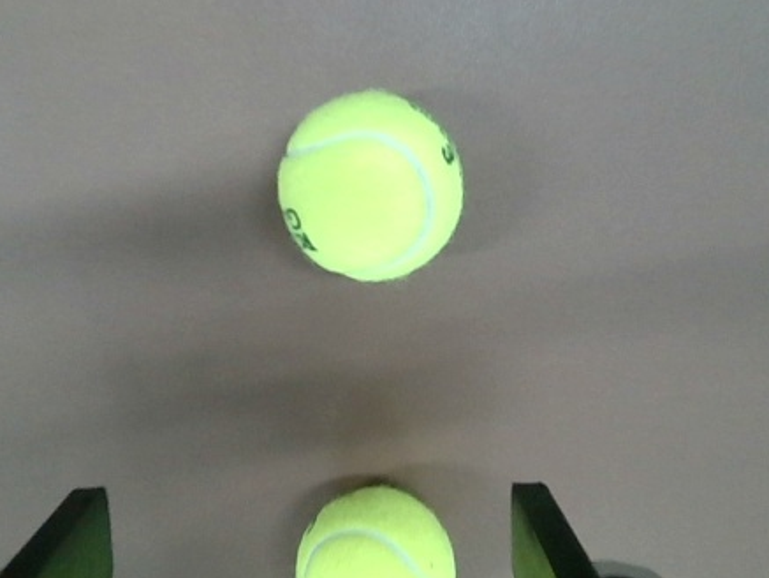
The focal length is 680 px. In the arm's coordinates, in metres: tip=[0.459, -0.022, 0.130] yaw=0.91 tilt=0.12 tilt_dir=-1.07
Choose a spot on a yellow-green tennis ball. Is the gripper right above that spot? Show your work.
Yellow-green tennis ball: at (370, 175)
Going straight down, the gripper lands at: (343, 317)
Gap right in the picture ≈ 0.013 m
Gap up in the picture ≈ 0.068 m
Picture right, in the arm's axes = (cos(yaw), sin(yaw)) = (cos(0.91), sin(0.91)) = (0.614, 0.790)
Picture up, in the arm's axes = (-sin(yaw), cos(yaw)) = (-0.790, 0.614)
Move = gap right * picture right + gap up * picture up = 0.013 * (0.614, 0.790) + 0.068 * (-0.790, 0.614) = (-0.046, 0.052) m
New position = tip + move = (0.459, -0.022) + (-0.046, 0.052) = (0.413, 0.030) m
Distance to move = sqrt((-0.046)^2 + 0.052^2) = 0.069 m
Lined up (within 0.02 m)? 0.069 >= 0.02, so no
